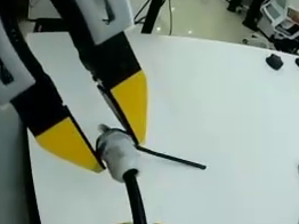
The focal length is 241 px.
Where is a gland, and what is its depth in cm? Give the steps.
Pixel: (114, 150)
Edge pixels: (102, 160), (132, 140)
Size in pixels = sqrt((132 - 102)^2 + (160 - 140)^2) = 36 px
True size: about 2.0 cm
Depth = focal length * true size / size in pixels = 241 * 2.0 / 36 = 13.4 cm
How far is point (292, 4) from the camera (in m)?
1.953
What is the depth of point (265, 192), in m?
0.395
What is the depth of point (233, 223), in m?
0.338
